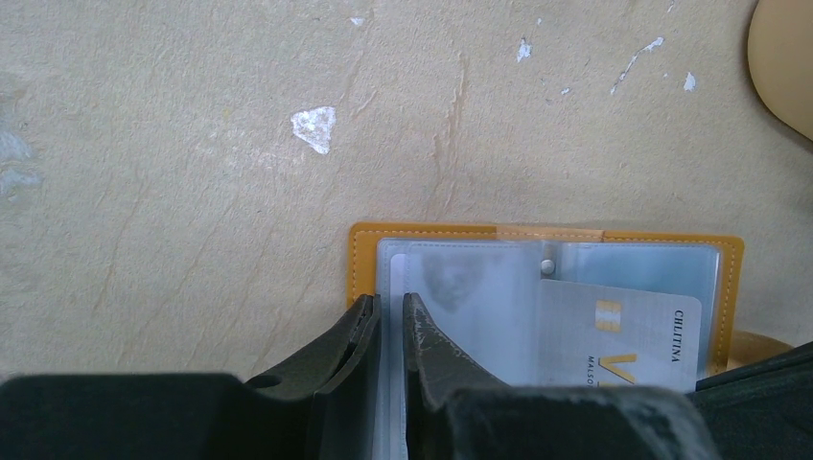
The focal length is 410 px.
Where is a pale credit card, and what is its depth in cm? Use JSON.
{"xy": [619, 334], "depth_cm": 13.6}
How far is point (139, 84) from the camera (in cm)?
14.5
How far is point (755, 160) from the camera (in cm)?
17.3
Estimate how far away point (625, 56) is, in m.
0.162
